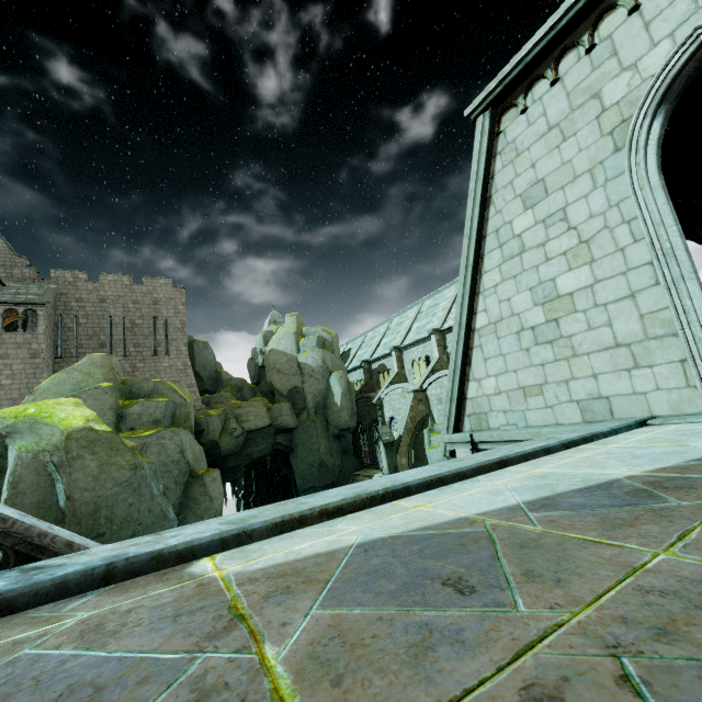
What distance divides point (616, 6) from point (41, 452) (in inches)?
623

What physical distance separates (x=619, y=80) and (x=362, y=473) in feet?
104

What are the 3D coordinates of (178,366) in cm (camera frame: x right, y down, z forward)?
(-1517, 140, 3081)

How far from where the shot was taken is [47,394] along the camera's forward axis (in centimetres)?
1777

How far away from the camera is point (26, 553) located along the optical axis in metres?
3.36

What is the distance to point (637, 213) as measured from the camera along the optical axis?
184 inches

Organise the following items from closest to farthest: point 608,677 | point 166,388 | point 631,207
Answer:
point 608,677, point 631,207, point 166,388

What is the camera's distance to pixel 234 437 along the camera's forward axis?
29.6 m

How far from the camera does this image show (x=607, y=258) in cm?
505

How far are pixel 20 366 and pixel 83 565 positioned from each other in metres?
30.6

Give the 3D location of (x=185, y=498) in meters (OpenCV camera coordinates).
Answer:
(-8.73, 7.80, 18.56)

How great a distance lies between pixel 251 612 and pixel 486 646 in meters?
0.74

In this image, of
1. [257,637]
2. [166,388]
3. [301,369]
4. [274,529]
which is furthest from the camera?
[301,369]

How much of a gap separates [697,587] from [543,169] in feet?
21.3

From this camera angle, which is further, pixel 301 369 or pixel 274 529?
pixel 301 369

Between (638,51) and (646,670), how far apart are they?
6922 mm

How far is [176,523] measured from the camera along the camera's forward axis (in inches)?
491

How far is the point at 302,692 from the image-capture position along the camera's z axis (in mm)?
758

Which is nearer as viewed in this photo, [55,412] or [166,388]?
[55,412]

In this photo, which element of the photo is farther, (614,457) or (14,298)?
(14,298)

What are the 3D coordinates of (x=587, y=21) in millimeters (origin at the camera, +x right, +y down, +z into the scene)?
(3491, -4868, 5184)

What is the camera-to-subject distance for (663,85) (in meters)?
4.48

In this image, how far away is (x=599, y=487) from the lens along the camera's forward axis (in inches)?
78.2
